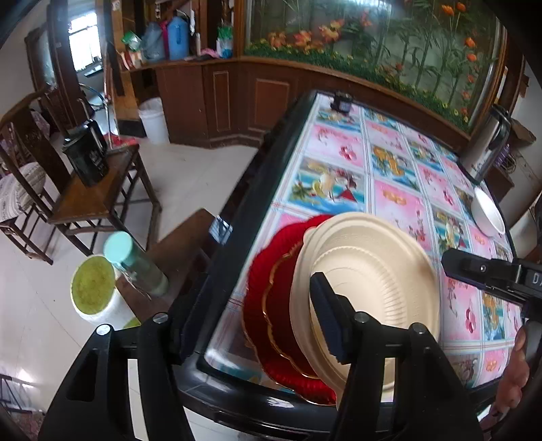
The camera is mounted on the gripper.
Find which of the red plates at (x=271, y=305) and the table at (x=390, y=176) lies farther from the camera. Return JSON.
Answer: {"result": "table"}
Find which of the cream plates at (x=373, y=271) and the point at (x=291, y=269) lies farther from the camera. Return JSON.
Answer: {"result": "point at (x=291, y=269)"}
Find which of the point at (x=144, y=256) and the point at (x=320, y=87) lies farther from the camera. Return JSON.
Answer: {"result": "point at (x=320, y=87)"}
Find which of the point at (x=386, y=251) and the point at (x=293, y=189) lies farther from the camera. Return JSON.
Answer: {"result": "point at (x=293, y=189)"}
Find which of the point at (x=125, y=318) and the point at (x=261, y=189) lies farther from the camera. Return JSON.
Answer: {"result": "point at (x=125, y=318)"}
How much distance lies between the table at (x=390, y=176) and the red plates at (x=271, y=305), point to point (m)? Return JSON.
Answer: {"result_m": 0.359}
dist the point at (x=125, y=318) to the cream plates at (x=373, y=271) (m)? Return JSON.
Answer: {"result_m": 0.776}
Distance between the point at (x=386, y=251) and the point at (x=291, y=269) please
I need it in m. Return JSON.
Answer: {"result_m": 0.094}
